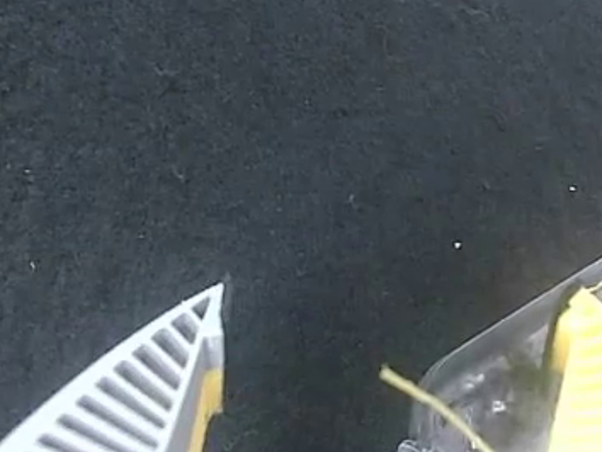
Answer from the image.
Depth estimate for the point at x=63, y=121, please. Roughly is fine. Reply in plain English.
Answer:
I'd say 20 centimetres.
Depth estimate for the point at x=369, y=133, please. Roughly is fine. Reply in plain English.
Answer:
I'd say 22 centimetres.
Depth estimate for the point at x=393, y=248, please. Roughly is fine. Reply in plain English.
Answer:
I'd say 21 centimetres.
Depth estimate for the point at x=524, y=230, please. Roughly is fine. Reply in plain English.
Answer:
I'd say 22 centimetres.
Depth estimate for the point at x=135, y=133, please. Roughly is fine. Reply in plain English.
Answer:
I'd say 20 centimetres.
Depth estimate for the point at x=111, y=449, please. Roughly is fine. Reply in plain English.
Answer:
I'd say 10 centimetres.
